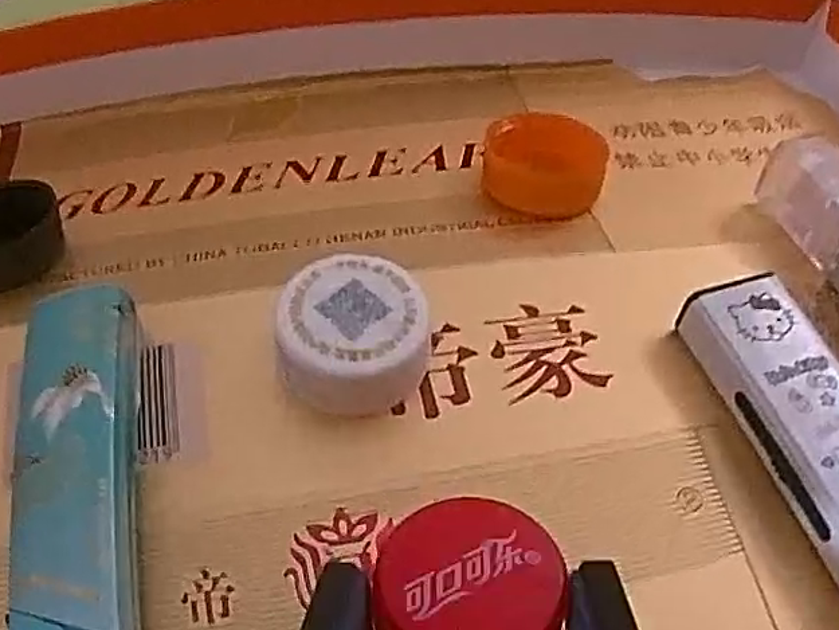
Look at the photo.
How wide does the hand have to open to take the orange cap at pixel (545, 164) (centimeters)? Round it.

approx. 3 cm

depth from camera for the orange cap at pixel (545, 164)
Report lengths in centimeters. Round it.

approx. 19 cm

